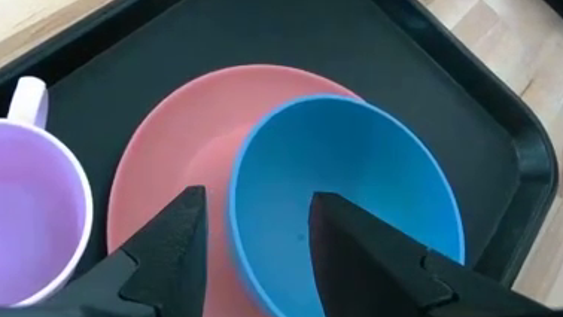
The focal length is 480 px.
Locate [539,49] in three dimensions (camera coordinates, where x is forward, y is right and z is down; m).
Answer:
(0.551, 0.275, -0.118)

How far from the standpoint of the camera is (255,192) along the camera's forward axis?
32.0 centimetres

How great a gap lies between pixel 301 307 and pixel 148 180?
0.414ft

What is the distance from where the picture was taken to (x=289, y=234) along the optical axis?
13.25 inches

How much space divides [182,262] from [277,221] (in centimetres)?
26.6

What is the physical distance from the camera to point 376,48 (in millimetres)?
448

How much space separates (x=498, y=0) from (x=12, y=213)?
530 millimetres

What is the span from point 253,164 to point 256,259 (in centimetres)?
6.4

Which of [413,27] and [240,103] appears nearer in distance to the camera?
[240,103]

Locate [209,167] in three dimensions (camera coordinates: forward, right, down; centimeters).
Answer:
(33.6, -5.1, 0.6)

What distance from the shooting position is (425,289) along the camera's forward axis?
2.62 inches

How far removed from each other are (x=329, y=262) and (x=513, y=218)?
384 millimetres

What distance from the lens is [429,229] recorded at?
31.7 cm

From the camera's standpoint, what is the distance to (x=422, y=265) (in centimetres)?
7.3

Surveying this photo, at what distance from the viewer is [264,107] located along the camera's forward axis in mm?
364

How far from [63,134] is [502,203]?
14.30 inches

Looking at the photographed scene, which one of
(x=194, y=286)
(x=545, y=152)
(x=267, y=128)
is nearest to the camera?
(x=194, y=286)

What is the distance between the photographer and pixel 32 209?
0.866 ft

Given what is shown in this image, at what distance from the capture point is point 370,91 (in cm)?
42.8

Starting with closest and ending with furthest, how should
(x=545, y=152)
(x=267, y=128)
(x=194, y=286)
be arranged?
(x=194, y=286) → (x=267, y=128) → (x=545, y=152)

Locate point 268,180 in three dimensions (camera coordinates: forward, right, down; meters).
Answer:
(0.322, -0.010, 0.014)

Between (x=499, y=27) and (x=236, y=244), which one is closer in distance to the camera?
(x=236, y=244)

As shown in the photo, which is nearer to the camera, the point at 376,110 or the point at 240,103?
the point at 376,110
